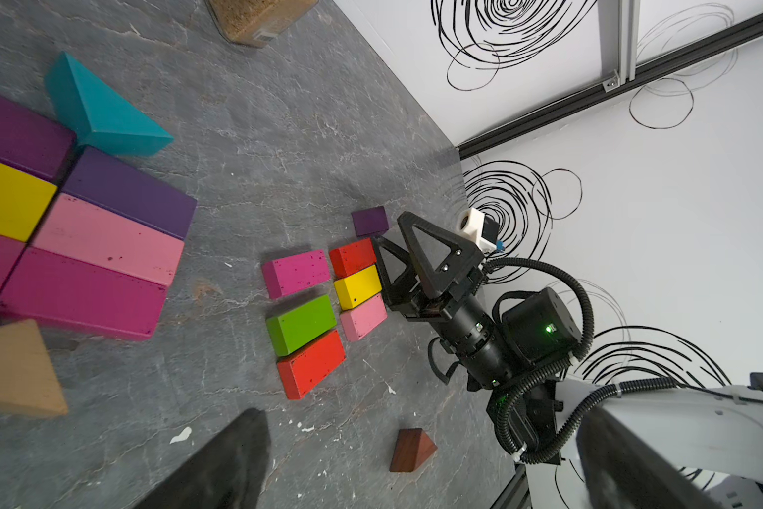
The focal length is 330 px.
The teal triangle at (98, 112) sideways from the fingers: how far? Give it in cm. 17cm to the left
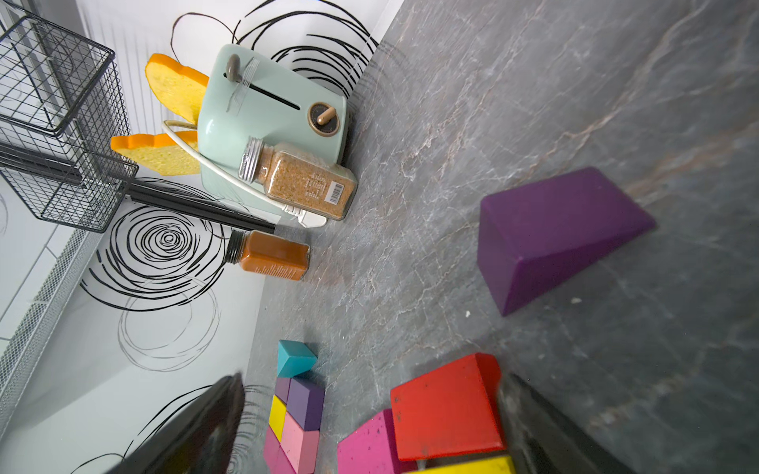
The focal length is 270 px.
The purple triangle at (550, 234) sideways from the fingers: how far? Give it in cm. 6cm to the right
